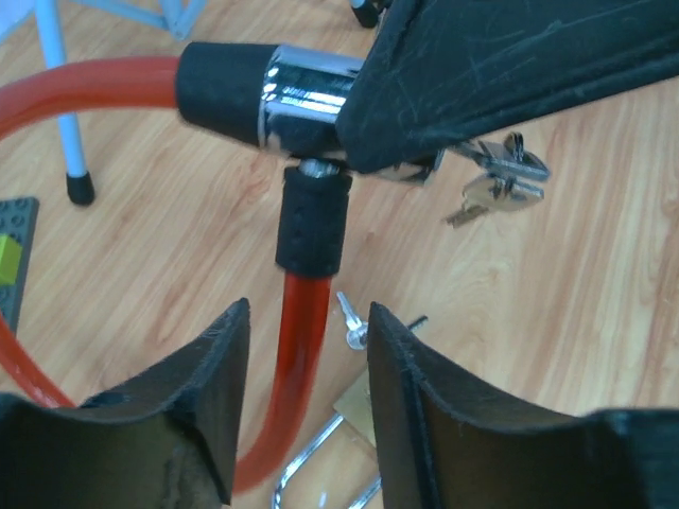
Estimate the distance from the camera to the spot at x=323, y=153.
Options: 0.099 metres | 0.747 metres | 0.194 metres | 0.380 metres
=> 0.099 metres
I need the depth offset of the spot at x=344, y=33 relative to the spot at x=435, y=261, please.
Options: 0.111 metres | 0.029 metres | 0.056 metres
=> 0.111 metres
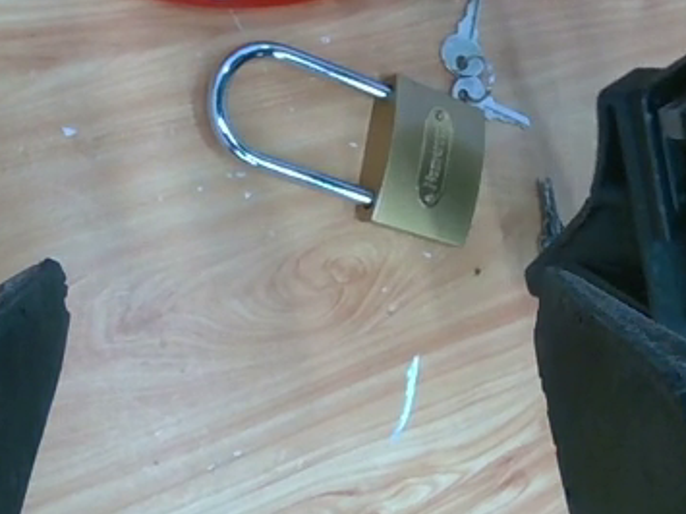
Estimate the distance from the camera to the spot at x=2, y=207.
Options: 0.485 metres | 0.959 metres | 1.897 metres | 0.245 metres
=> 0.245 metres
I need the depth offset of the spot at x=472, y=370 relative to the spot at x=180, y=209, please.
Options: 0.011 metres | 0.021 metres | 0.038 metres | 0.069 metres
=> 0.069 metres
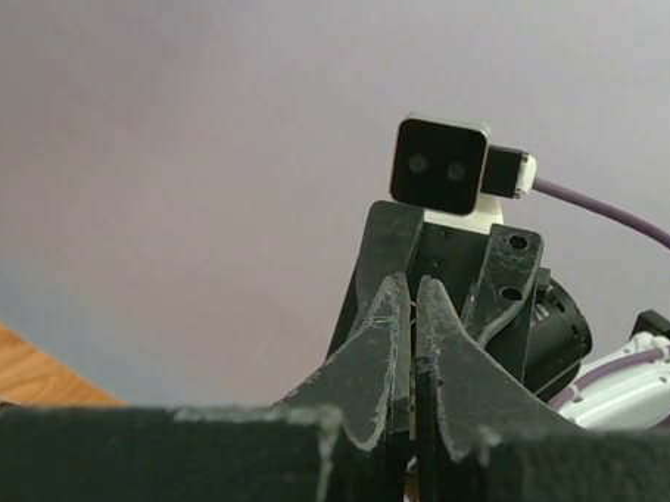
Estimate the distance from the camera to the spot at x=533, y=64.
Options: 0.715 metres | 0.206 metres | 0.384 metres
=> 0.715 metres
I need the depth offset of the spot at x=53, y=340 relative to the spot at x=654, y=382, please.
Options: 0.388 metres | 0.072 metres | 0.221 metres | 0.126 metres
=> 0.388 metres
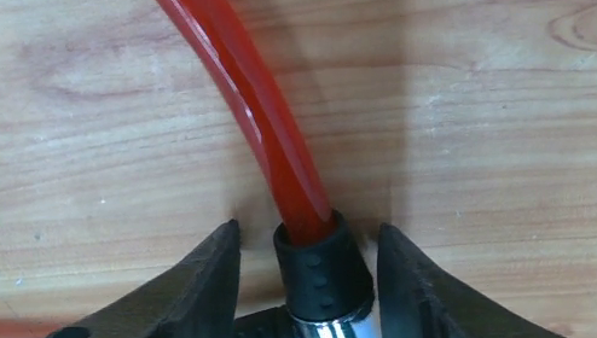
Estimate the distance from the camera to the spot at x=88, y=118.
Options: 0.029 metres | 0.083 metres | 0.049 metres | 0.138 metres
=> 0.138 metres
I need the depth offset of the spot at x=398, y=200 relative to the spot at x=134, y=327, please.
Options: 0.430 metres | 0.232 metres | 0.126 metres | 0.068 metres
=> 0.068 metres
